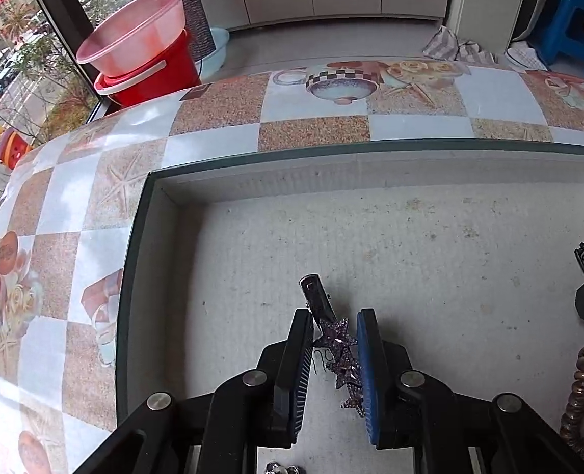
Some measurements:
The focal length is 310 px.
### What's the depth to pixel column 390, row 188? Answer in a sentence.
The distance between the lens and pixel column 390, row 188 is 15.5 cm.

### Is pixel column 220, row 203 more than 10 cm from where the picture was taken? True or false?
true

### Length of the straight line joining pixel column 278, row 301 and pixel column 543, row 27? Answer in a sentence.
Taking depth into account, pixel column 278, row 301 and pixel column 543, row 27 are 159.8 cm apart.

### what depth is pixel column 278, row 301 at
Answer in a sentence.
The distance between the camera and pixel column 278, row 301 comes out to 14.1 cm.

